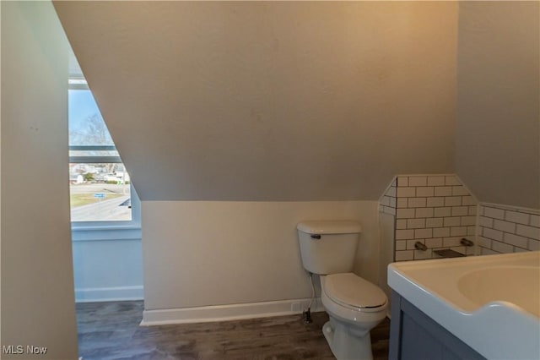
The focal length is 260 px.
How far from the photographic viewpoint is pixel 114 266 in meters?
2.32

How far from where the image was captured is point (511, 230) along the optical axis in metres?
1.57

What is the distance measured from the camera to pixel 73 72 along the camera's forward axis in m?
2.14

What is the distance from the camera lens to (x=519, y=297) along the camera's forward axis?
2.82ft

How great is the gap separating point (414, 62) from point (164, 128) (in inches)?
52.0

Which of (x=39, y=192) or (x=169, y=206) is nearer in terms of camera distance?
(x=39, y=192)

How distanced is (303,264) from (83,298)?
1975 millimetres

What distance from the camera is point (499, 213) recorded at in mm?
1668

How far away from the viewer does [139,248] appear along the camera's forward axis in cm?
236

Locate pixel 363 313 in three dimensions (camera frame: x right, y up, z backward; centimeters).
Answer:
(51, -73, -140)

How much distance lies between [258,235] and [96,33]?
1547 mm

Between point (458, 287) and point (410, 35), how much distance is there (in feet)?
3.39

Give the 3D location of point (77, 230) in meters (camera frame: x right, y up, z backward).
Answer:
(-1.69, -0.44, -2.25)

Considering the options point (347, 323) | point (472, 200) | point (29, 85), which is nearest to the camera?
point (29, 85)

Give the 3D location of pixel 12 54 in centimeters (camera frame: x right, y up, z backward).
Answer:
(-95, 46, -95)

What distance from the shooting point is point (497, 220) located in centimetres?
169

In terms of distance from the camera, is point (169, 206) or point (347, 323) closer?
point (347, 323)

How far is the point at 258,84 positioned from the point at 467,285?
3.69ft

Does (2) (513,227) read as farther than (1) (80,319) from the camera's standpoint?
No

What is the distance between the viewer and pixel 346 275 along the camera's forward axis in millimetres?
1804

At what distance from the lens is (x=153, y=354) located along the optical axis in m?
1.62

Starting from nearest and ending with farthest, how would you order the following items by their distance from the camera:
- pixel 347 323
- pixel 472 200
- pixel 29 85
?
pixel 29 85
pixel 347 323
pixel 472 200

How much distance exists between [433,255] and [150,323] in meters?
2.17
